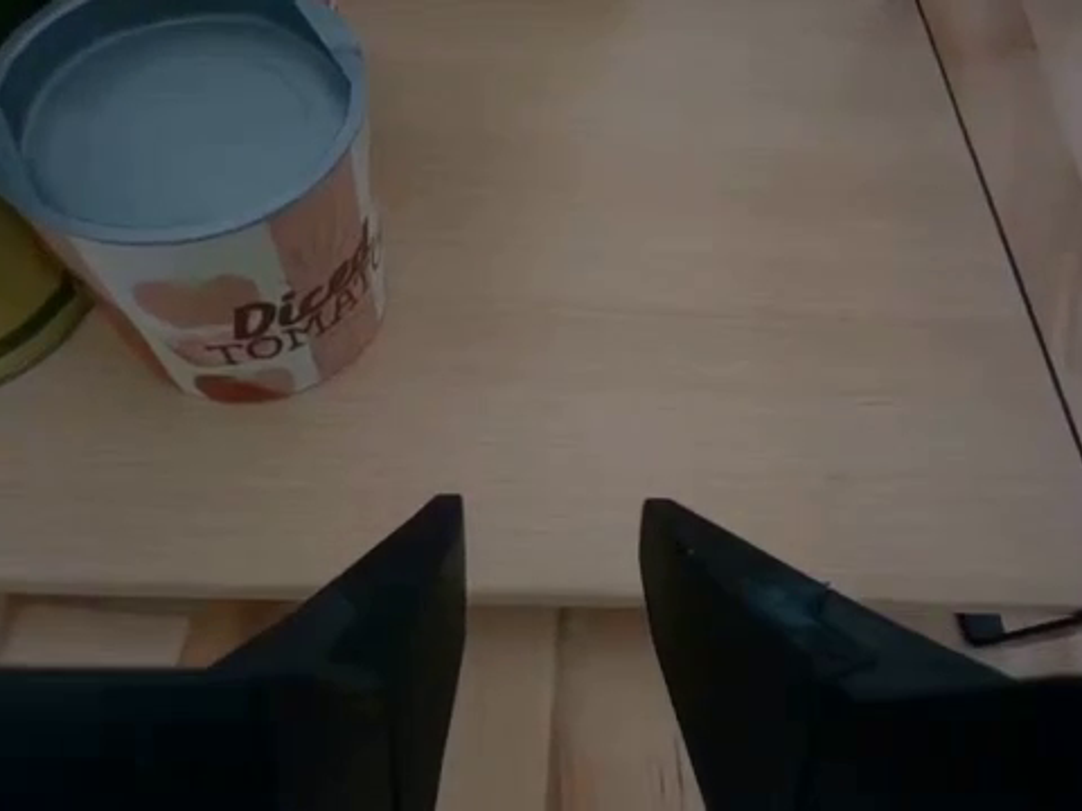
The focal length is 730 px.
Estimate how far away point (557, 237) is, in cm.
19.1
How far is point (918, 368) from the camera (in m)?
0.178
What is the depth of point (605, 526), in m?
0.156
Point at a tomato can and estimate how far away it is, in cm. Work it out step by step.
Position in the image: (192, 206)
Edges: (10, 201), (373, 201)
Size in pixels = 373 − 10 = 363 px
Real size ≈ 6.0 cm
Depth = focal length × real size / size in pixels = 730 × 6.0 / 363 = 12.1 cm
